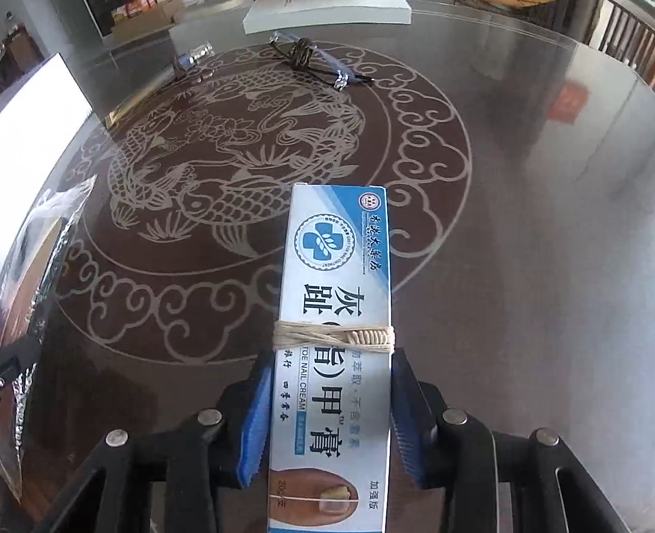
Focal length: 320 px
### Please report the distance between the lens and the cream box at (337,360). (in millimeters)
Around 102 mm.

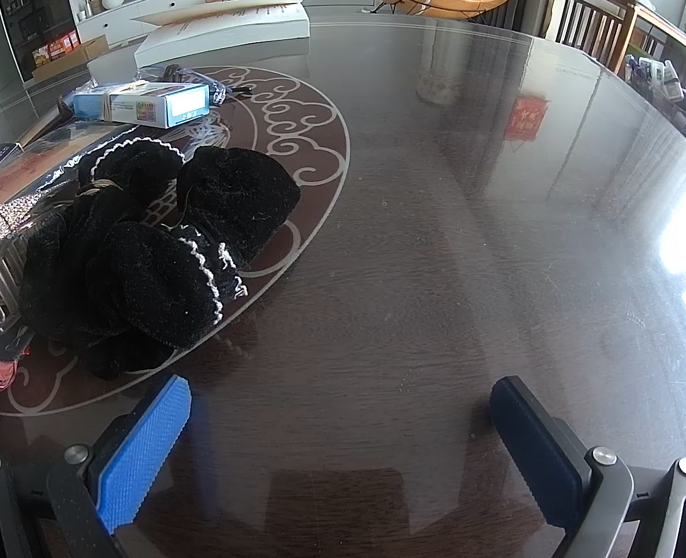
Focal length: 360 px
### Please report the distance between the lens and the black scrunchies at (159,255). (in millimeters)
Around 95 mm.

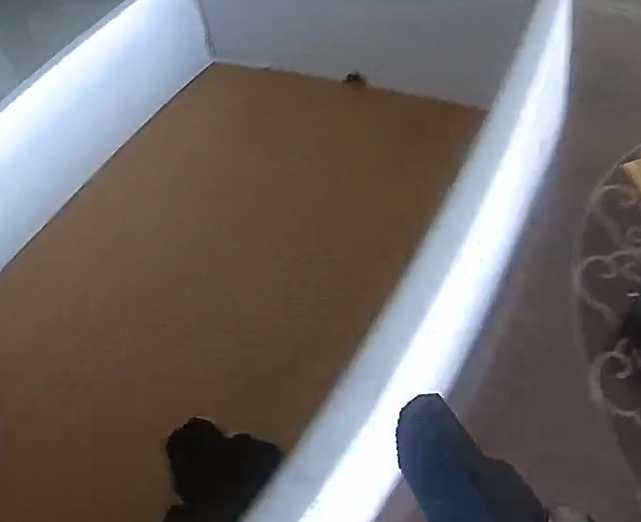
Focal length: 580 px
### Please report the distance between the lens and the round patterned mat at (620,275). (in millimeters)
Around 256 mm.

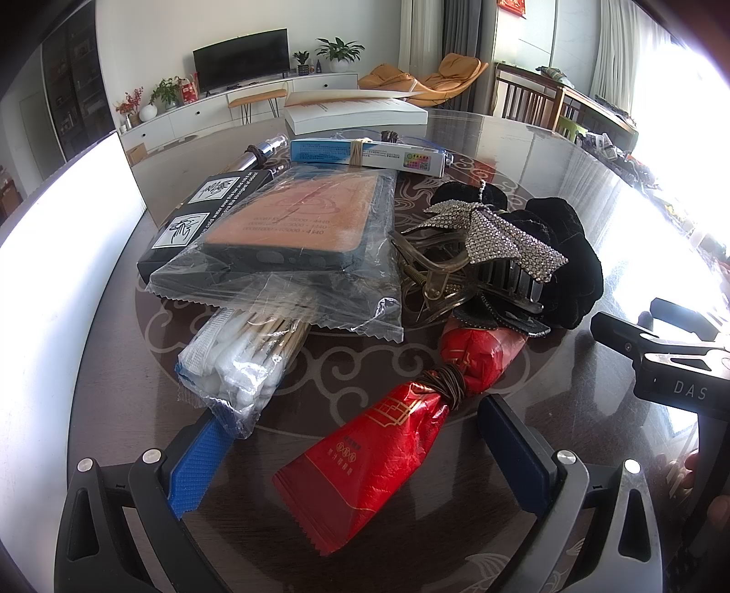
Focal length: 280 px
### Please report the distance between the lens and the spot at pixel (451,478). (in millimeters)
Around 94 mm.

